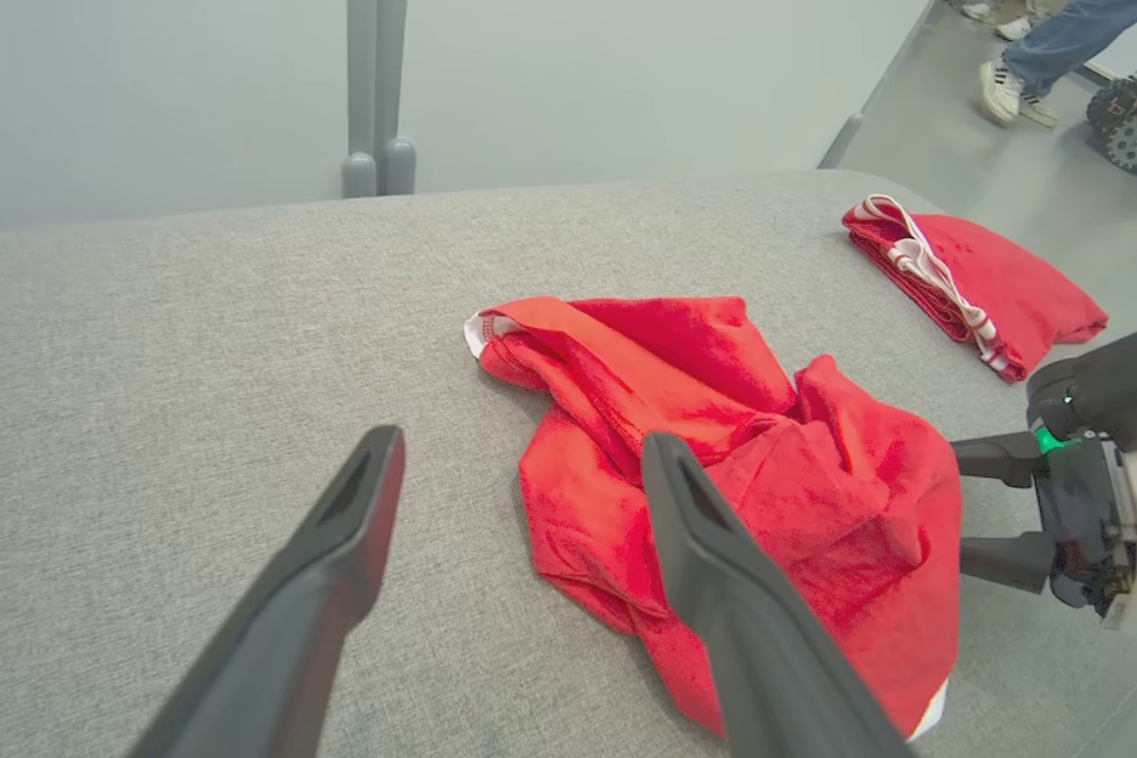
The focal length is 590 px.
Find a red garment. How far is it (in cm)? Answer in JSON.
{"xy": [1002, 301], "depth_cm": 42.4}
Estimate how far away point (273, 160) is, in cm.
60.7
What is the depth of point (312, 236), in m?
0.359
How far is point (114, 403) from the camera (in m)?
0.257
